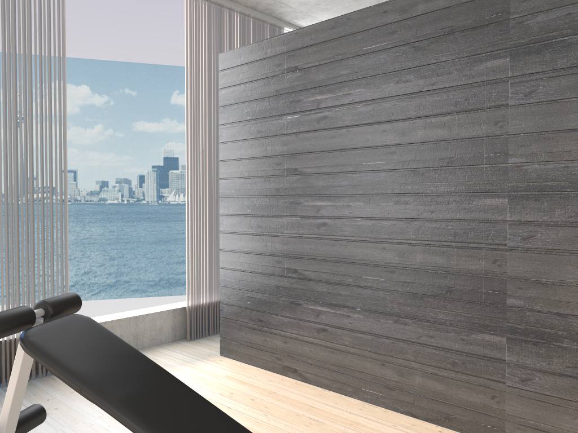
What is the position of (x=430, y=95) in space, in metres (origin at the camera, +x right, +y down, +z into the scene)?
(0.69, -0.59, 2.44)

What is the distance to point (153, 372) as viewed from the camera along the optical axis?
175cm

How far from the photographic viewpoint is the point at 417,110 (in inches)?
98.1

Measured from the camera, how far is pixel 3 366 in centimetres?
296

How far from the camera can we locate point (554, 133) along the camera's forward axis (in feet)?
6.81

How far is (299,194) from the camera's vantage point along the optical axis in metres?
3.04

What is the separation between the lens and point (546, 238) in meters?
2.10

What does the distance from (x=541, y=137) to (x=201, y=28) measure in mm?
2829

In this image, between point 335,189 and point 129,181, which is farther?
point 129,181

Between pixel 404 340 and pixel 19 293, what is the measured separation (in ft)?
7.50

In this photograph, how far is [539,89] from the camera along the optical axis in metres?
2.11

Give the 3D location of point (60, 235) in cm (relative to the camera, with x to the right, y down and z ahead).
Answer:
(-146, 12, 319)

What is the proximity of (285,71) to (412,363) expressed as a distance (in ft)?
6.08

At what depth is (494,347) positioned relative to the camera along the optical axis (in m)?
2.26

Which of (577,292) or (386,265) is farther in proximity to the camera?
(386,265)

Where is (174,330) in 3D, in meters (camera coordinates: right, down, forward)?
(-0.90, 0.90, 3.93)

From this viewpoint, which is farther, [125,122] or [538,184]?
[125,122]

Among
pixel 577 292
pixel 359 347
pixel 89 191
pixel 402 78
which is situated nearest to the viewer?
pixel 577 292

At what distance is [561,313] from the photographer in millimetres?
2075

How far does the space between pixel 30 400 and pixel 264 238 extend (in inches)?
63.6

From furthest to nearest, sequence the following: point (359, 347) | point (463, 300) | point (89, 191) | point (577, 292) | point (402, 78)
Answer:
point (89, 191) > point (359, 347) > point (402, 78) > point (463, 300) > point (577, 292)

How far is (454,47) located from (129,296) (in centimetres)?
3143

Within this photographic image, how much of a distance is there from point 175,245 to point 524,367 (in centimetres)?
3108
